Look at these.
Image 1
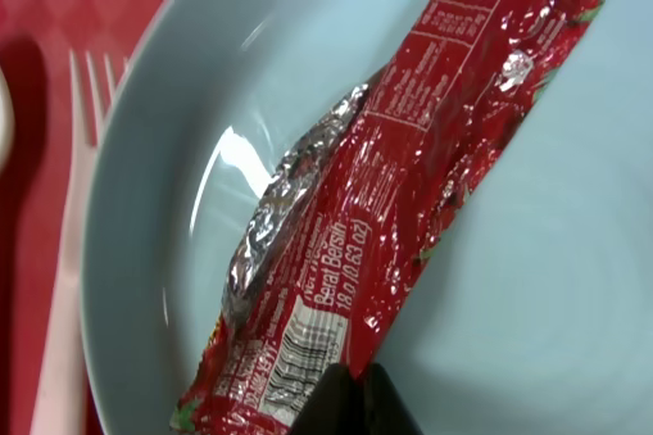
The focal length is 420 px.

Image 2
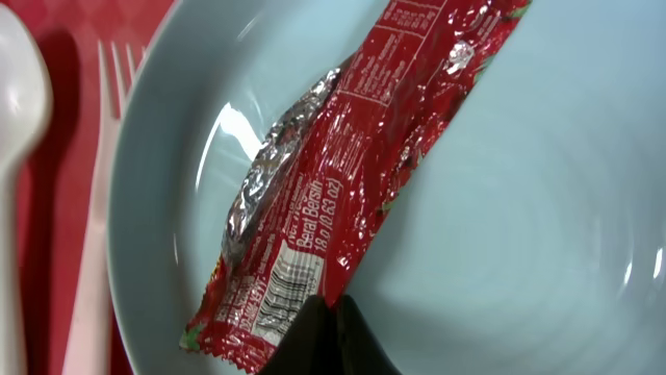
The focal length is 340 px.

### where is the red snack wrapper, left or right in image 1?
right

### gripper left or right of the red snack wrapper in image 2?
left

